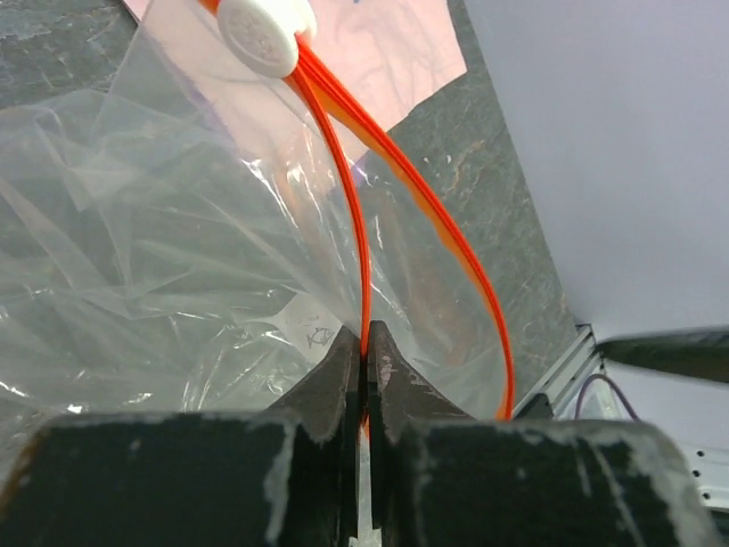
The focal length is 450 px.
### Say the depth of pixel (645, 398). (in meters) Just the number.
0.714

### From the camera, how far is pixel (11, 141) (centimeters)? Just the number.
26.0

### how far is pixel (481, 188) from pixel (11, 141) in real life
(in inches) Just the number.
19.5

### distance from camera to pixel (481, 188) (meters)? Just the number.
0.598

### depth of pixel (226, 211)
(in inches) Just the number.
13.6

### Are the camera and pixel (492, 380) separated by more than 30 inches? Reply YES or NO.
NO

